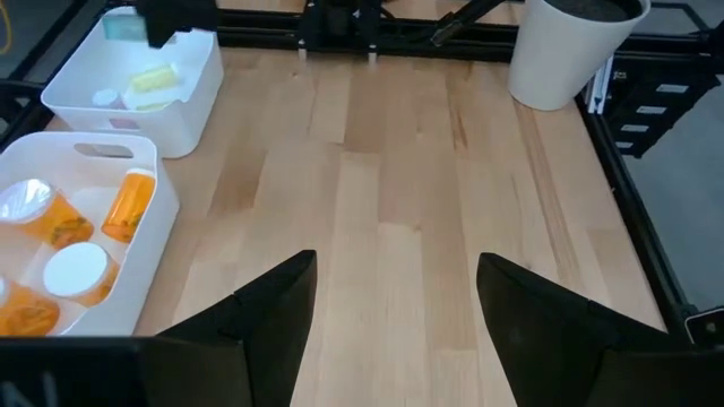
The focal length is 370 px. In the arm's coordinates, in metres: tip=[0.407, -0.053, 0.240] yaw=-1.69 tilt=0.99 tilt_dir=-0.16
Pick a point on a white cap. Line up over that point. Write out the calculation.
White cap: pixel (76, 267)
Where the gripper would land: (363, 406)
Offset right in the picture ≈ -0.234 m
Offset up in the picture ≈ 0.086 m
Picture right, in the arm's axes = (cos(yaw), sin(yaw)) = (cos(-1.69), sin(-1.69)) = (-0.119, -0.993)
Picture up, in the arm's axes = (-sin(yaw), cos(yaw)) = (0.993, -0.119)
Move = offset right × picture right + offset up × picture up = -0.234 × (-0.119, -0.993) + 0.086 × (0.993, -0.119) = (0.113, 0.222) m
New position = tip + move = (0.407, -0.053) + (0.113, 0.222) = (0.520, 0.169) m
Length of the move = √(0.113² + 0.222²) = 0.249 m
Lined up before the move (within 0.02 m)? 0.249 ≥ 0.02, so no
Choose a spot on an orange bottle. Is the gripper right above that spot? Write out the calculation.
Orange bottle: pixel (137, 190)
Where the gripper would land: (363, 406)
Offset right in the picture ≈ -0.228 m
Offset up in the picture ≈ 0.181 m
Picture right, in the arm's axes = (cos(yaw), sin(yaw)) = (cos(-1.69), sin(-1.69)) = (-0.119, -0.993)
Picture up, in the arm's axes = (-sin(yaw), cos(yaw)) = (0.993, -0.119)
Move = offset right × picture right + offset up × picture up = -0.228 × (-0.119, -0.993) + 0.181 × (0.993, -0.119) = (0.207, 0.205) m
New position = tip + move = (0.407, -0.053) + (0.207, 0.205) = (0.614, 0.152) m
Length of the move = √(0.207² + 0.205²) = 0.291 m
Lined up (within 0.02 m)? 0.291 ≥ 0.02, so no
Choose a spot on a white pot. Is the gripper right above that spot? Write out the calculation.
White pot: pixel (567, 44)
Where the gripper would land: (363, 406)
Offset right in the picture ≈ 0.233 m
Offset up in the picture ≈ 0.358 m
Picture right, in the arm's axes = (cos(yaw), sin(yaw)) = (cos(-1.69), sin(-1.69)) = (-0.119, -0.993)
Picture up, in the arm's axes = (-sin(yaw), cos(yaw)) = (0.993, -0.119)
Move = offset right × picture right + offset up × picture up = 0.233 × (-0.119, -0.993) + 0.358 × (0.993, -0.119) = (0.328, -0.274) m
New position = tip + move = (0.407, -0.053) + (0.328, -0.274) = (0.735, -0.327) m
Length of the move = √(0.328² + (-0.274)²) = 0.427 m
Lined up (within 0.02 m)? 0.427 ≥ 0.02, so no
